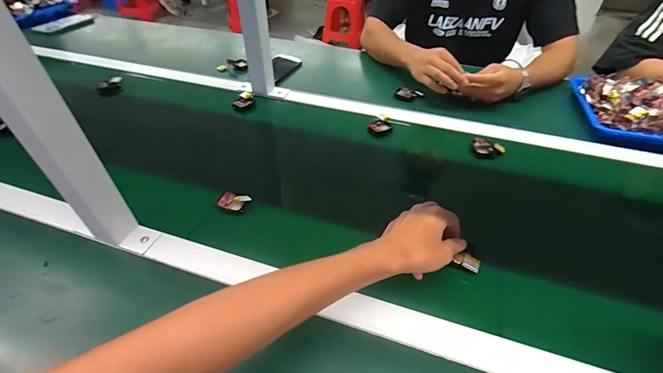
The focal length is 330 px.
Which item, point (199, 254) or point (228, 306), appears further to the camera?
point (199, 254)

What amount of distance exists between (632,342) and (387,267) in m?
0.289

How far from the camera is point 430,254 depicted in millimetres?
348

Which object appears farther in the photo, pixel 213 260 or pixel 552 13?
pixel 552 13

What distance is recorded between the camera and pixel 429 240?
0.351 metres

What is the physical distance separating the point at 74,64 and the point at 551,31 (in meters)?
1.264

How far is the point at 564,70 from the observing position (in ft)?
2.578

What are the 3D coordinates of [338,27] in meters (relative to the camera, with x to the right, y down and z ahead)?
(0.054, -1.304, 2.695)

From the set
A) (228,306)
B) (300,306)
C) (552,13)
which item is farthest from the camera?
(552,13)

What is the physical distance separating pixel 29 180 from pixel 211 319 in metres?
0.812

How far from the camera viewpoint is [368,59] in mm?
922

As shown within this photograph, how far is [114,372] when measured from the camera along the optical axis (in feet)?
0.653

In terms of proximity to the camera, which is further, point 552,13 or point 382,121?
point 552,13

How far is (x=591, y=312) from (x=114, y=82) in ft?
3.106

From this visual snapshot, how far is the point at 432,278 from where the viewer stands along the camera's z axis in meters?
0.410

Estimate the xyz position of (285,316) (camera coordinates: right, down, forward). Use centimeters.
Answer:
(-3.7, 10.3, 26.2)

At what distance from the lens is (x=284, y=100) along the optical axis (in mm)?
741

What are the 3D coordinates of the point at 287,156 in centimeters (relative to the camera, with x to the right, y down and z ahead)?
(-11.8, -8.2, 89.1)

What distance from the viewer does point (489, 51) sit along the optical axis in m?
0.952

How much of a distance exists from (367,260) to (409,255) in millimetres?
50

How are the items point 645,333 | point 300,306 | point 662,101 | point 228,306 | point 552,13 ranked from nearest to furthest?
point 228,306, point 300,306, point 645,333, point 662,101, point 552,13

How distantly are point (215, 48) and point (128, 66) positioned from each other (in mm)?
391

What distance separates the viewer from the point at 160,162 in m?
1.016
